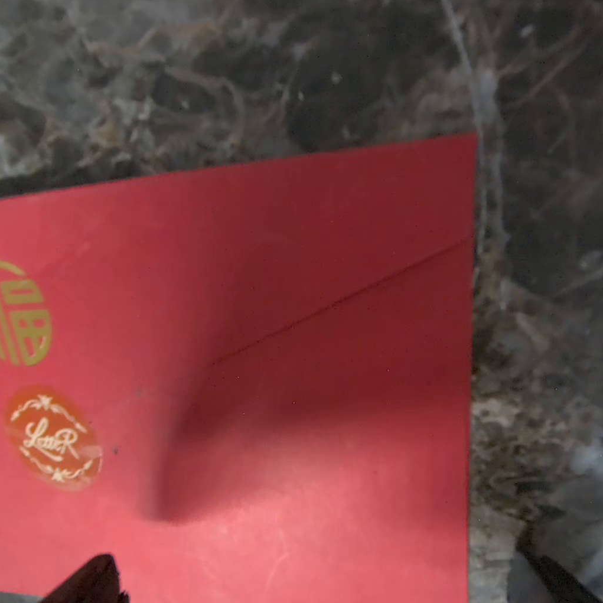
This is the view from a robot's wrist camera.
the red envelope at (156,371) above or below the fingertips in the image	above
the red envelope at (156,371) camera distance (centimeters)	9.7
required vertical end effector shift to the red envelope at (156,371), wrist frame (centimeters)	up 3.8
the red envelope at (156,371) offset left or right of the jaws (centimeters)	left 3.9
